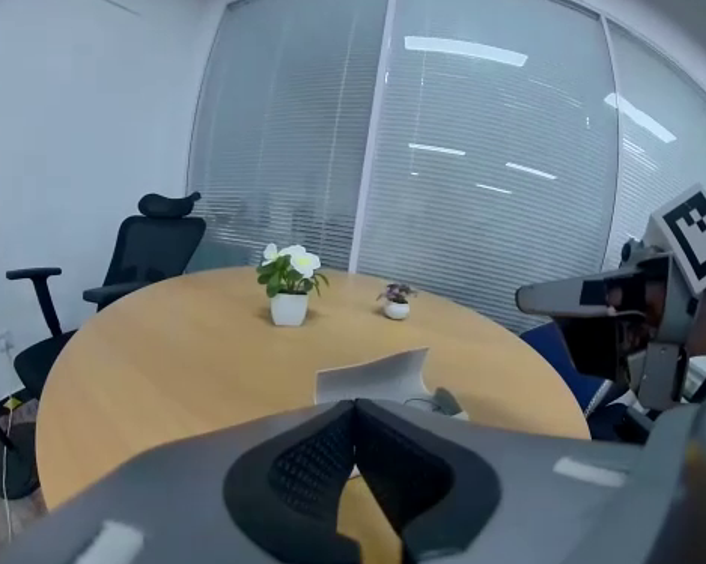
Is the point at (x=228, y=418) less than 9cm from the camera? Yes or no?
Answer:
no
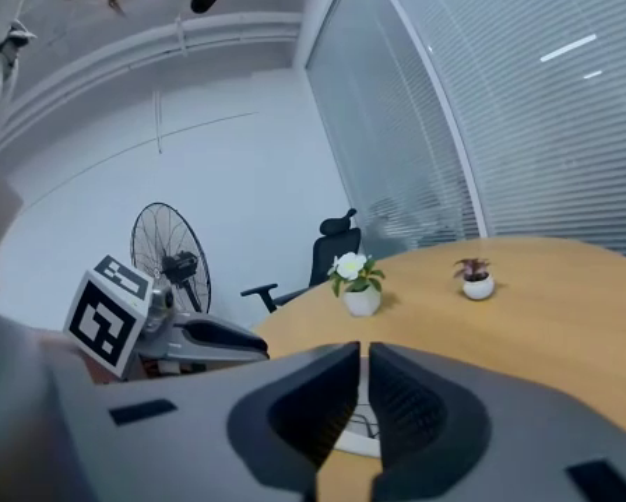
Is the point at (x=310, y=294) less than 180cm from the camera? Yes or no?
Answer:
yes
